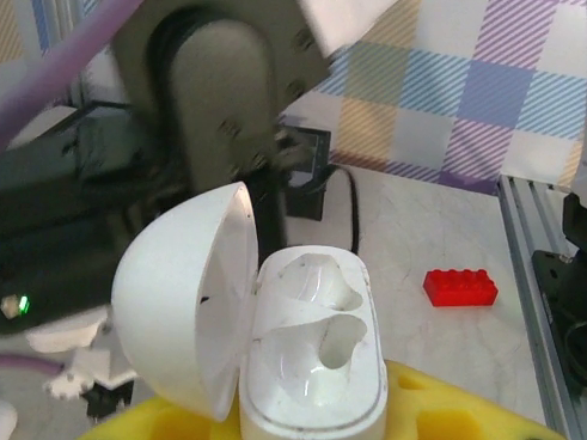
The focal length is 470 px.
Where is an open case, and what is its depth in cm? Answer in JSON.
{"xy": [311, 370], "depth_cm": 6.5}
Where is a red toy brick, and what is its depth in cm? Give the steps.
Position in the image: (459, 286)
Endpoints: (423, 288), (497, 288)
Apparent size = 497 − 423 = 74 px
True size ≈ 7.1 cm
Distance = focal length × true size ÷ apparent size = 470 × 7.1 ÷ 74 = 45.1 cm
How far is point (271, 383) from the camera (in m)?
0.060
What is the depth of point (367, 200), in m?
0.615
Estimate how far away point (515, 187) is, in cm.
70.0
